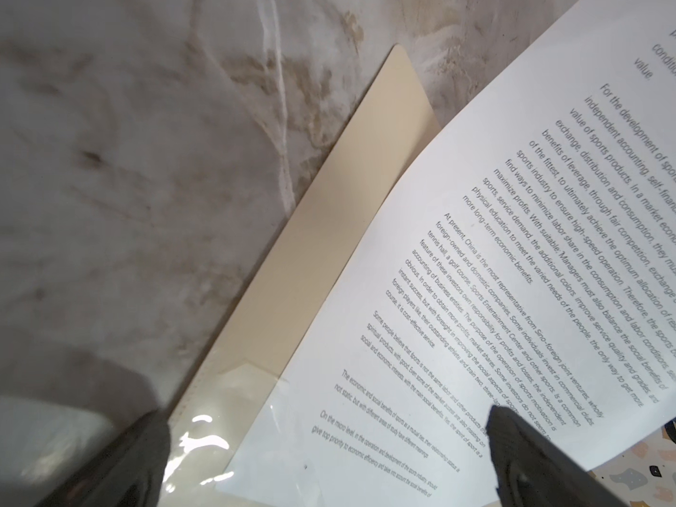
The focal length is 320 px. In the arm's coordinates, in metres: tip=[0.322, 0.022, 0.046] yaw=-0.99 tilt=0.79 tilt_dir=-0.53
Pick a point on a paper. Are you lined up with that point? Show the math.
Paper: pixel (572, 257)
Going straight down, the gripper lands at: (259, 381)
Gap right in the image ≈ 0.134 m
Gap up in the image ≈ 0.036 m
Image right, in the arm's axes = (cos(yaw), sin(yaw)) = (cos(-0.99), sin(-0.99)) = (0.549, -0.836)
Image up, in the arm's axes = (-sin(yaw), cos(yaw)) = (0.836, 0.549)
Move = gap right * image right + gap up * image up = 0.134 * (0.549, -0.836) + 0.036 * (0.836, 0.549) = (0.104, -0.092) m
Target = tip + move = (0.322, 0.022) + (0.104, -0.092) = (0.426, -0.070) m
Distance to move = sqrt(0.104^2 + (-0.092)^2) = 0.139 m
Lined up (within 0.02 m)? 0.139 >= 0.02, so no
